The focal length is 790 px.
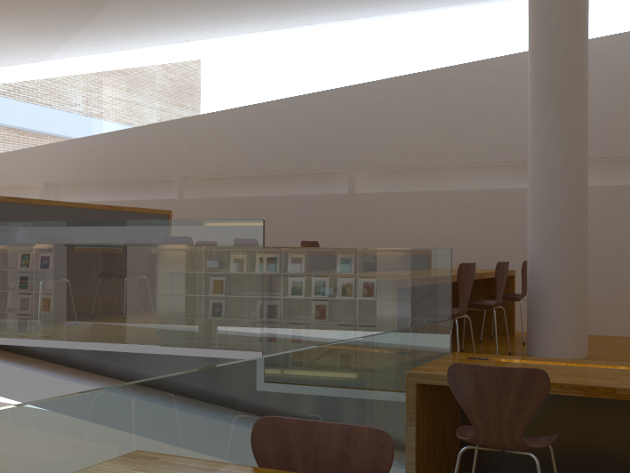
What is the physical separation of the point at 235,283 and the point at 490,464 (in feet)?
5.67

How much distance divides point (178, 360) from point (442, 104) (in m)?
4.24

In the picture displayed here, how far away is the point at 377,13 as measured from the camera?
325 inches

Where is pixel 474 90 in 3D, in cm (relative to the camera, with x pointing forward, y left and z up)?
(783, -158, 145)

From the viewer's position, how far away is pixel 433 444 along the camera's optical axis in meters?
3.62

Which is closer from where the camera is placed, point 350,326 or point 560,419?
point 560,419

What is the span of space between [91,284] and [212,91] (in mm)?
4805

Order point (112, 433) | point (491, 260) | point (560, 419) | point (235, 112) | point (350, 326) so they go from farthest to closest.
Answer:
1. point (235, 112)
2. point (491, 260)
3. point (350, 326)
4. point (560, 419)
5. point (112, 433)

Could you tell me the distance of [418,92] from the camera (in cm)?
808

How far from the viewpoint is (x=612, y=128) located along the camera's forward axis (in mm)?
7260

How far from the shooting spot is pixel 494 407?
9.77 feet

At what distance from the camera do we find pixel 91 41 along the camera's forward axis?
946 centimetres

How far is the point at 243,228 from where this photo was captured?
4583mm

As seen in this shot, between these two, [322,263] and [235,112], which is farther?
[235,112]

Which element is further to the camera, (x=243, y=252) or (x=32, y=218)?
(x=32, y=218)

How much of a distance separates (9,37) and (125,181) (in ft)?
7.17

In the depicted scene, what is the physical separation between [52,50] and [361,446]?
9.10m

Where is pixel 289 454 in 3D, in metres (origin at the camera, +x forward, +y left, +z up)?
(1.99, 0.07, -0.55)

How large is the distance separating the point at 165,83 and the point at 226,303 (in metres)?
5.64

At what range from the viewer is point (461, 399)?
304 cm

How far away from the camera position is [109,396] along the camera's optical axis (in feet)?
6.55

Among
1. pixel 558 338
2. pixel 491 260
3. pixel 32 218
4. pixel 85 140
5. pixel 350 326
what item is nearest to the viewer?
pixel 350 326

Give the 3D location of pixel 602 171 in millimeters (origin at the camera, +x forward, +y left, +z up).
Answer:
(7497, -2723, 619)
